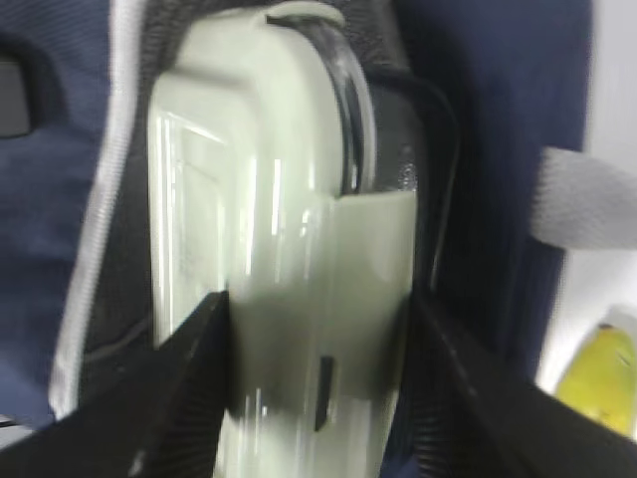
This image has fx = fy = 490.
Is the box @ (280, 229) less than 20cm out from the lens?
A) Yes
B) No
A
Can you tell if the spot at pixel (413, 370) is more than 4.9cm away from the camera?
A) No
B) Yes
B
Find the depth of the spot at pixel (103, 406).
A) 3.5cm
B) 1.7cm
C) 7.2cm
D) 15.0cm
C
